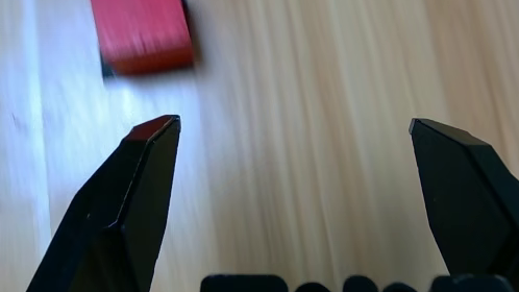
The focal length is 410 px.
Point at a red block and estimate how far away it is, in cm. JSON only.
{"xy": [136, 1], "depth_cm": 18.6}
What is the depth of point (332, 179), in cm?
21.9
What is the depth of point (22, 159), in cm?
20.6
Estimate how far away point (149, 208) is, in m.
0.10
